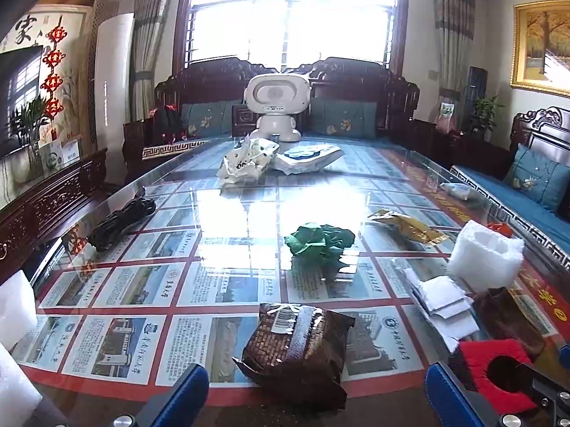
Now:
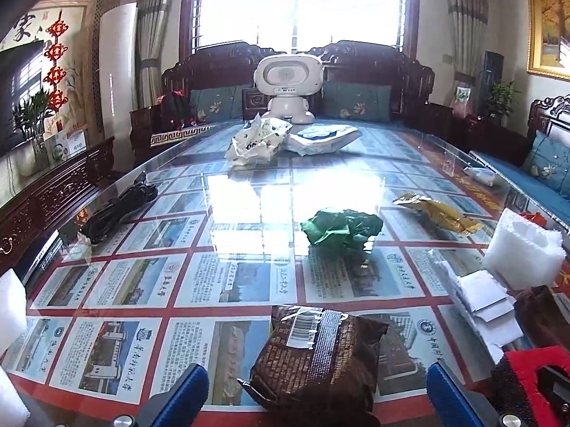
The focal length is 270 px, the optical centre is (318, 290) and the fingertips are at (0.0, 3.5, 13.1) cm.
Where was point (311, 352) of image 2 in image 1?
[290, 336]
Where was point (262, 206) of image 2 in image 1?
[249, 222]
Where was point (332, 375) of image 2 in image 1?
[306, 352]
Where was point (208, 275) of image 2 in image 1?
[205, 280]
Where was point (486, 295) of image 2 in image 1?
[445, 296]
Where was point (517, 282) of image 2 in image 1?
[479, 285]
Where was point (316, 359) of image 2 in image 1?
[294, 340]
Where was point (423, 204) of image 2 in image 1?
[394, 219]
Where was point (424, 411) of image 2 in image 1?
[386, 389]
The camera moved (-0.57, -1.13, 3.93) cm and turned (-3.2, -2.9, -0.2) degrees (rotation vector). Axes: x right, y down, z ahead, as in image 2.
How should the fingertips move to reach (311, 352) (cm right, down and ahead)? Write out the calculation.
In image 1: (290, 336)
Lens distortion: small
With the camera's turn undone = (290, 336) rotated by (3.2, 2.9, 0.2) degrees = (304, 320)
Shift in y = 320 - 352 = -32 px
Pixels from centre = 320 - 290 = 30 px
Depth = (focal length * move down - pixels from centre * move ahead) / shift = (270 * (-1.13) - 30 * 3.93) / (-32) = (-305.1 - 117.9) / (-32) = -423 / (-32) = 13.2 cm
Right of the camera = (x - centre x) * depth / focal length = (311 - 318) * 13.2 / 270 = -0.3 cm
Down from the camera = (y - centre y) * depth / focal length = (352 - 290) * 13.2 / 270 = 3.0 cm
From the fingertips = (right, down, depth) - fingertips = (-0.3, 3.0, 13.2) - (0.0, 3.5, 13.1) = (-0.3, -0.5, 0.1) cm
Would the fingertips close on that exact spot? yes
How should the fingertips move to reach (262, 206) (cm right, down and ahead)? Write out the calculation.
In image 1: (249, 222)
Lens distortion: small
With the camera's turn undone = (249, 222) rotated by (3.2, 2.9, 0.2) degrees = (263, 206)
Shift in x = 263 - 262 = 1 px, too small to triangulate
Depth by eye ≈ 31.2 cm
Right of the camera ≈ -6.8 cm
Down from the camera ≈ -10.1 cm
From the fingertips = (right, down, depth) - fingertips = (-6.8, -10.1, 31.2) - (0.0, 3.5, 13.1) = (-6.8, -13.6, 18.1) cm
Would the fingertips close on that exact spot? no
